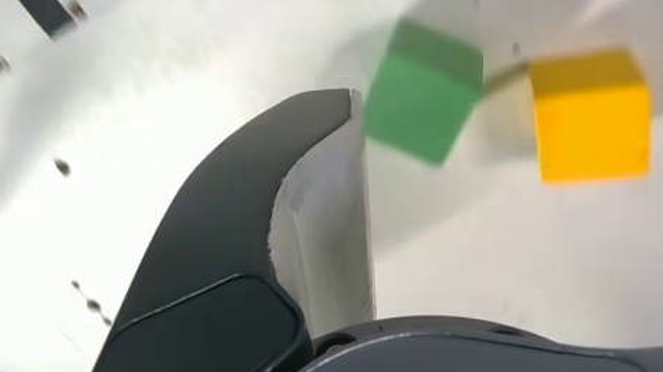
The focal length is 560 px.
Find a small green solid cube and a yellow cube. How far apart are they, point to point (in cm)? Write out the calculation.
Small green solid cube: pixel (426, 89), depth ≈ 21.8 cm
Yellow cube: pixel (593, 108), depth ≈ 20.5 cm
Gap in the image plane ≈ 6.0 cm
Depth gap = 21.8 - 20.5 = 1.3 cm
Straight-line distance = √(gap in the image plane² + depth gap²) = √(6.0² + 1.3²) = 6.1 cm
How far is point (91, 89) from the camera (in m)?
0.297
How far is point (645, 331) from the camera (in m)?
0.304
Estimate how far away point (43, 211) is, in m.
0.354
